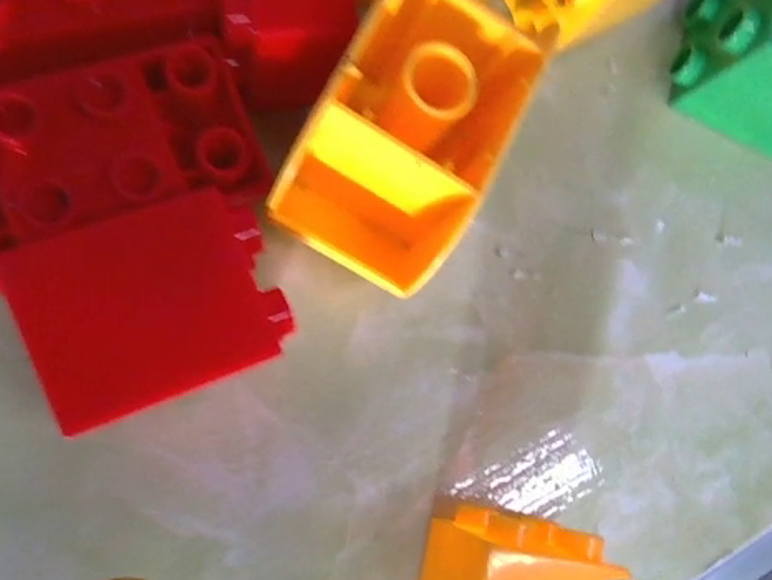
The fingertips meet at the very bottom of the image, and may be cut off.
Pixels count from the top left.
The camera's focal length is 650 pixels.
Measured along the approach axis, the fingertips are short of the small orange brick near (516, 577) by 1.9 centimeters.
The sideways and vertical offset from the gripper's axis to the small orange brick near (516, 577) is 2.7 centimeters right and 2.1 centimeters down.
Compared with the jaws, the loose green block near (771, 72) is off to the right.
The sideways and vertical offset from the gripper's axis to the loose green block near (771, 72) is 9.2 centimeters right and 6.0 centimeters up.
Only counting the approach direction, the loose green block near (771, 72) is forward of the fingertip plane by 9.7 centimeters.
